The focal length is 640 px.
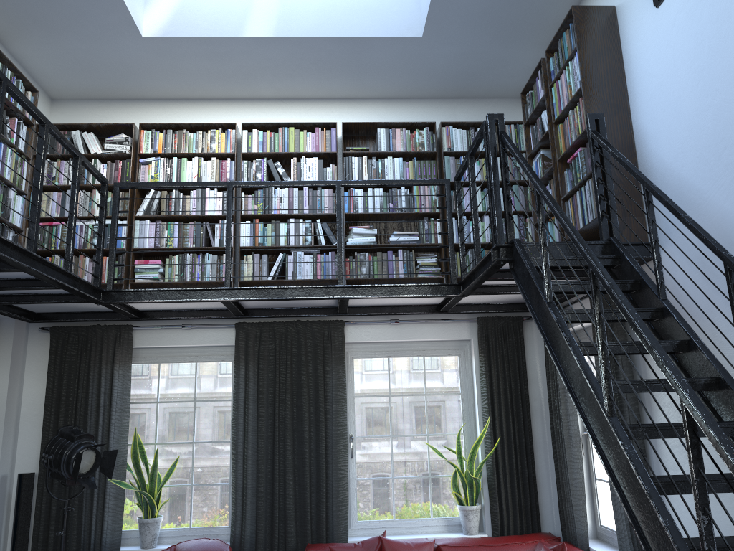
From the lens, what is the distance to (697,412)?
180 centimetres

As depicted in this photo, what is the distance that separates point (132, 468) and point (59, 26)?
3.60 m

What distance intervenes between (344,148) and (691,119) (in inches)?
129

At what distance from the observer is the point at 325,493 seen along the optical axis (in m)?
5.10

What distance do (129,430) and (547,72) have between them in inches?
175

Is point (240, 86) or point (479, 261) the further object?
point (240, 86)

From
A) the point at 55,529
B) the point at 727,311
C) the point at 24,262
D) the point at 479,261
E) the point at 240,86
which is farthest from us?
the point at 240,86

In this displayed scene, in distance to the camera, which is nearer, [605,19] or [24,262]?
[24,262]

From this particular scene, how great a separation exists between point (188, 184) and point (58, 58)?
168 cm

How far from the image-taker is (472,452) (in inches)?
203

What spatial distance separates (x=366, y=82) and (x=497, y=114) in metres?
2.21

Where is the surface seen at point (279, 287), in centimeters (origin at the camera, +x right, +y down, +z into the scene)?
(-64, 27, 467)

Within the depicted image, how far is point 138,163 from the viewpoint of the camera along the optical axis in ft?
18.3

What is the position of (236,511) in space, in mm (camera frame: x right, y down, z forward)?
(-1041, 2087, 5080)

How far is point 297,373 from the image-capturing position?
17.6 ft

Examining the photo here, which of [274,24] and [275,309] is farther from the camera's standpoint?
[275,309]

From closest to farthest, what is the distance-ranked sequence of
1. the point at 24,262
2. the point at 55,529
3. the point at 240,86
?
the point at 24,262, the point at 55,529, the point at 240,86

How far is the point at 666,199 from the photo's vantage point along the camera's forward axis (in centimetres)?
302

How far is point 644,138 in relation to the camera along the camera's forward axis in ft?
12.5

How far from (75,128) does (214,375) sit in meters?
2.53

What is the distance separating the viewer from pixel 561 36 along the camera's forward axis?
448 cm

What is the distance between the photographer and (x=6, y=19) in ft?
15.6

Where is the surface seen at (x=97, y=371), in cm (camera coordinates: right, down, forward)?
(-223, 100, 526)
